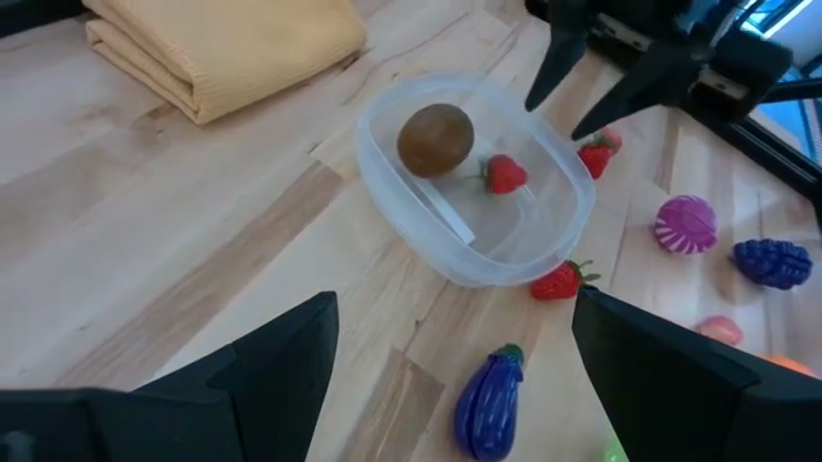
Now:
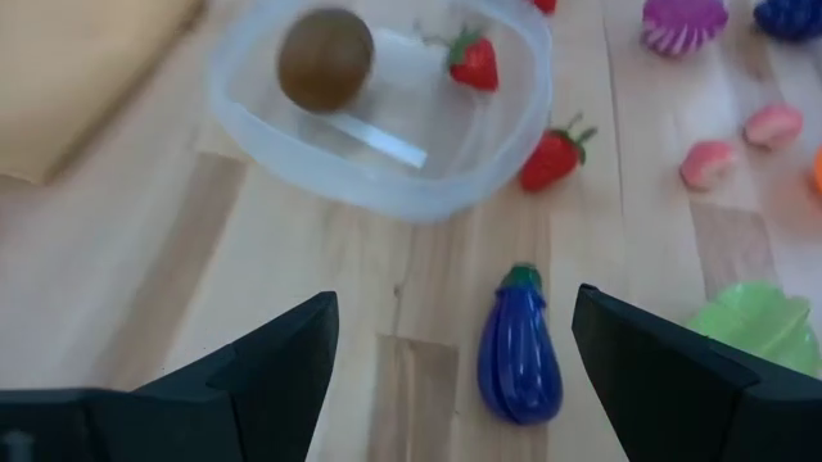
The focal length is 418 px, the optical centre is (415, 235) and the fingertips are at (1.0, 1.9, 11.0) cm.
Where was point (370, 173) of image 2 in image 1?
[437, 226]
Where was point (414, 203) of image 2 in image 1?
[456, 263]
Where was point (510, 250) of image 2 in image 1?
[506, 333]
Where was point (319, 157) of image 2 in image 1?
[409, 196]
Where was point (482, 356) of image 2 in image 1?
[464, 397]
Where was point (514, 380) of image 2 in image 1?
[482, 425]
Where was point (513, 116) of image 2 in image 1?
[544, 239]
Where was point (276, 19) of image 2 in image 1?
[418, 97]
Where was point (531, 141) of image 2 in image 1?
[554, 263]
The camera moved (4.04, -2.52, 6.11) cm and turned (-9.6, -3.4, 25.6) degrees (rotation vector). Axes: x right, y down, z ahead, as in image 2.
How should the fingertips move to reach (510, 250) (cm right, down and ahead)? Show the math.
Same point in image 1: (506, 333)
Lens distortion: small
With the camera's turn undone = (506, 333) rotated by (9.6, 3.4, -25.6) degrees = (548, 211)
Shift in y = 211 - 250 = -39 px
Pixels from centre = 211 - 235 = -24 px
Depth = (focal length * move down - pixels from centre * move ahead) / shift = (418 * (-2.52) - (-24) * 6.11) / (-39) = (-1053.36 - (-146.64)) / (-39) = -906.72 / (-39) = 23.2 cm
Right of the camera = (x - centre x) * depth / focal length = (510 - 415) * 23.2 / 418 = 5.3 cm
Down from the camera = (y - centre y) * depth / focal length = (250 - 235) * 23.2 / 418 = 0.8 cm
Offset = (right, down, depth) - fingertips = (5.3, 0.8, 23.2) - (1.0, 1.9, 11.0) = (4.3, -1.1, 12.2) cm
Between the fingers? no
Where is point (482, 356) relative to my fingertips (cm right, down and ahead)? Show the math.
Same point in image 1: (464, 397)
Lens distortion: small
With the camera's turn undone = (464, 397) rotated by (9.6, 3.4, -25.6) degrees = (534, 284)
Shift in y = 284 - 356 = -72 px
Pixels from centre = 284 - 235 = 49 px
Depth = (focal length * move down - pixels from centre * move ahead) / shift = (418 * (-2.52) - 49 * 6.11) / (-72) = (-1053.36 - 299.39) / (-72) = -1352.75 / (-72) = 18.8 cm
Right of the camera = (x - centre x) * depth / focal length = (482 - 415) * 18.8 / 418 = 3.0 cm
Down from the camera = (y - centre y) * depth / focal length = (356 - 235) * 18.8 / 418 = 5.4 cm
Offset = (right, down, depth) - fingertips = (3.0, 5.4, 18.8) - (1.0, 1.9, 11.0) = (2.0, 3.5, 7.8) cm
Between the fingers? no
